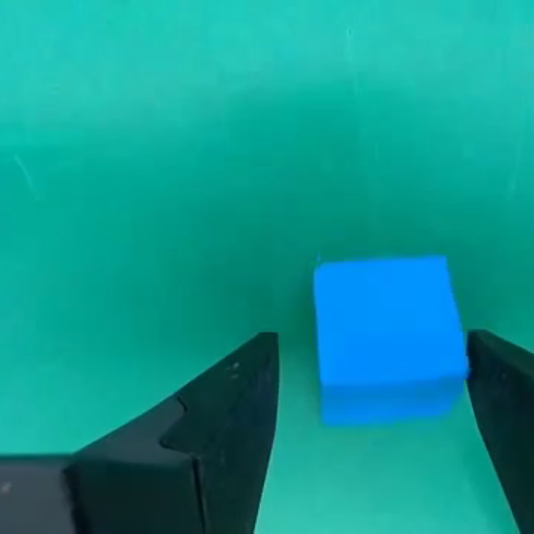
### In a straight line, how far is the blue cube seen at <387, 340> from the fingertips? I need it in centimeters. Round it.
2 centimeters, roughly.

